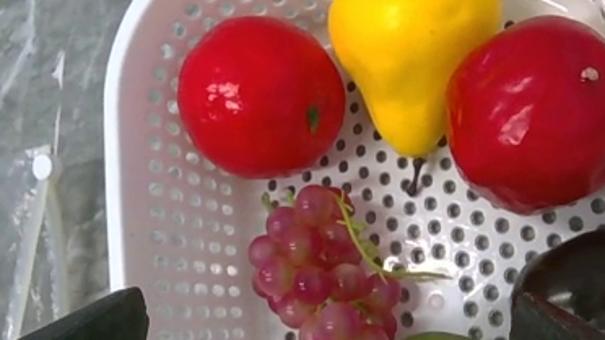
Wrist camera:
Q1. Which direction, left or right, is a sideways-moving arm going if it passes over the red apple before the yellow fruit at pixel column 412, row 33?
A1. right

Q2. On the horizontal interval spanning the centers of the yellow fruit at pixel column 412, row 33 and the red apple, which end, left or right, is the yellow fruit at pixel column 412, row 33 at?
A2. right

